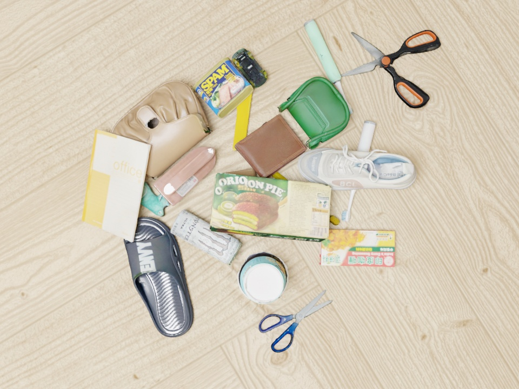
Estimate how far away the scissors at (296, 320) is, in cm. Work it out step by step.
Opposite edges: (262, 332), (326, 290)
Physical size across the line of sight ≈ 16.3 cm
Size in pixels = √((326 - 262)² + (332 - 290)²) = 77 px
Focal length ≈ 500 px
Distance = focal length · physical size / size in pixels = 500 · 16.3 / 77 = 105.8 cm
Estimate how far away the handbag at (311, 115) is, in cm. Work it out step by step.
Opposite edges: (300, 86), (338, 133)
Physical size across the line of sight ≈ 13.0 cm
Size in pixels = √((338 - 300)² + (133 - 86)²) = 60 px
Distance = focal length · physical size / size in pixels = 500 · 13.0 / 60 = 108.3 cm
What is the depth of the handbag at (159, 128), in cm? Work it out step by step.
Opposite edges: (120, 135), (184, 83)
Physical size across the line of sight ≈ 17.5 cm
Size in pixels = √((184 - 120)² + (135 - 83)²) = 82 px
Distance = focal length · physical size / size in pixels = 500 · 17.5 / 82 = 106.7 cm
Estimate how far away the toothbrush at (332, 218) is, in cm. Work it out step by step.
Opposite edges: (273, 173), (339, 224)
Physical size across the line of sight ≈ 17.9 cm
Size in pixels = √((339 - 273)² + (224 - 173)²) = 83 px
Distance = focal length · physical size / size in pixels = 500 · 17.9 / 83 = 107.8 cm
